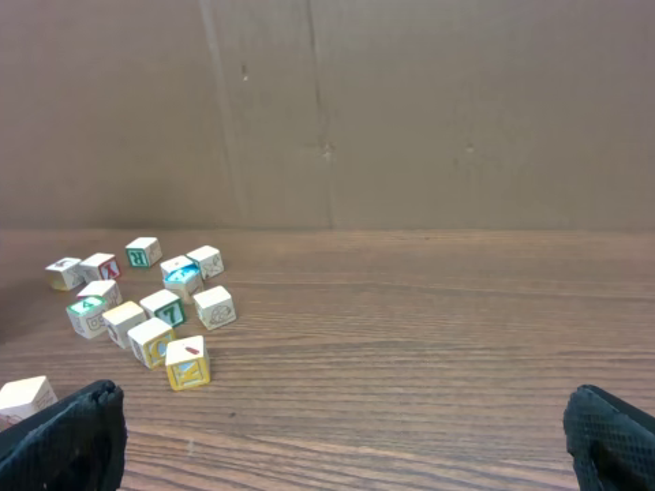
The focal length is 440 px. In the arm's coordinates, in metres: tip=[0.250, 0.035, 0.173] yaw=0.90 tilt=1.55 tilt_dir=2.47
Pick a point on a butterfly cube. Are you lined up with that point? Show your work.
Butterfly cube: at (214, 306)
Where the gripper would land if lowered straight down: below the picture
Gap right in the picture ≈ -0.153 m
Gap up in the picture ≈ 0.297 m
Picture right, in the arm's axes = (cos(yaw), sin(yaw)) = (cos(0.90), sin(0.90)) = (0.622, 0.783)
Picture up, in the arm's axes = (-sin(yaw), cos(yaw)) = (-0.783, 0.622)
Move = gap right · picture right + gap up · picture up = -0.153 · (0.622, 0.783) + 0.297 · (-0.783, 0.622) = (-0.328, 0.065) m
Target = tip + move = (0.250, 0.035) + (-0.328, 0.065) = (-0.078, 0.100) m
Distance to move = √((-0.328)² + 0.065²) = 0.334 m
Lined up (within 0.02 m)? 0.334 ≥ 0.02, so no
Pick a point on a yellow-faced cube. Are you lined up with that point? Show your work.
Yellow-faced cube: at (187, 360)
Where the gripper would land if lowered straight down: below the picture
Gap right in the picture ≈ -0.151 m
Gap up in the picture ≈ 0.213 m
Picture right, in the arm's axes = (cos(yaw), sin(yaw)) = (cos(0.90), sin(0.90)) = (0.622, 0.783)
Picture up, in the arm's axes = (-sin(yaw), cos(yaw)) = (-0.783, 0.622)
Move = gap right · picture right + gap up · picture up = -0.151 · (0.622, 0.783) + 0.213 · (-0.783, 0.622) = (-0.261, 0.014) m
Target = tip + move = (0.250, 0.035) + (-0.261, 0.014) = (-0.011, 0.049) m
Distance to move = √((-0.261)² + 0.014²) = 0.261 m
Lined up (within 0.02 m)? 0.261 ≥ 0.02, so no
